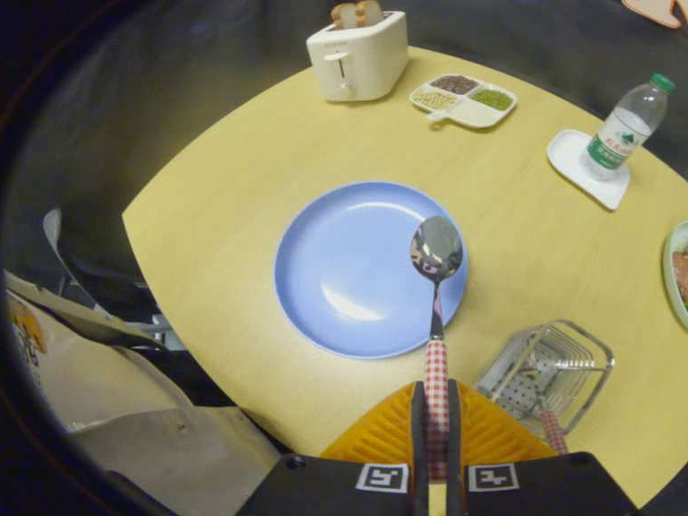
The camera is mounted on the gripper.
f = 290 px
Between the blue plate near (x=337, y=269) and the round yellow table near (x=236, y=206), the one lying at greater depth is the round yellow table.
